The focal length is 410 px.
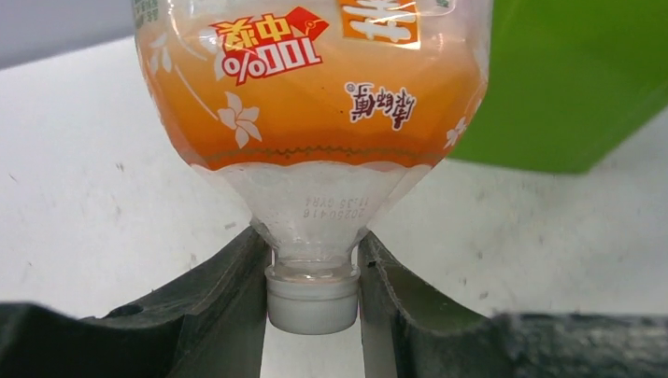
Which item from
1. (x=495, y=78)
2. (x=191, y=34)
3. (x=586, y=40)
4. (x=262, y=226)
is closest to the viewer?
(x=191, y=34)

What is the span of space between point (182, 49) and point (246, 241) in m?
0.059

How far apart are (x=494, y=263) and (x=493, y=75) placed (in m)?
0.198

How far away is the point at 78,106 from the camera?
1.678 ft

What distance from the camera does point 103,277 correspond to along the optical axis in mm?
400

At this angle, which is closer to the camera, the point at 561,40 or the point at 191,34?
the point at 191,34

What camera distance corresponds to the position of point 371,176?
0.106 metres

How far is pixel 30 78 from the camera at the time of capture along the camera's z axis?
529 millimetres

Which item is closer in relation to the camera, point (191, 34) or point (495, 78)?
point (191, 34)

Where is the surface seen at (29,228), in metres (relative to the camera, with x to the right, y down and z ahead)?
(-0.325, 0.042, 0.421)

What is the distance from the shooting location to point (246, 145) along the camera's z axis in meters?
0.098

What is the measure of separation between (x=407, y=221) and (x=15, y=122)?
497 mm

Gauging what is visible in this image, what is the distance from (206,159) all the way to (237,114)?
16 millimetres

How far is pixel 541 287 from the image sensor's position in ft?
1.408

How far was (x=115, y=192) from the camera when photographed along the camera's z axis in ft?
1.478

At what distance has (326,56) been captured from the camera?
93mm

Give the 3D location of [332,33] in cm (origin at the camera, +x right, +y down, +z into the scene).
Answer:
(0.0, -3.6, 9.3)

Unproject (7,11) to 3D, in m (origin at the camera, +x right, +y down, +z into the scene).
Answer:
(-0.409, -0.222, 0.493)

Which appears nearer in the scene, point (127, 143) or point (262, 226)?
point (262, 226)

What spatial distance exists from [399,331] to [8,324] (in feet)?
0.157

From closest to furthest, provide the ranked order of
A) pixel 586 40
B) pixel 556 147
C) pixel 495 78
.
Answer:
pixel 586 40 → pixel 495 78 → pixel 556 147

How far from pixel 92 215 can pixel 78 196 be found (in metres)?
0.032

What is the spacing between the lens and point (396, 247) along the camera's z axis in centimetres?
44.1
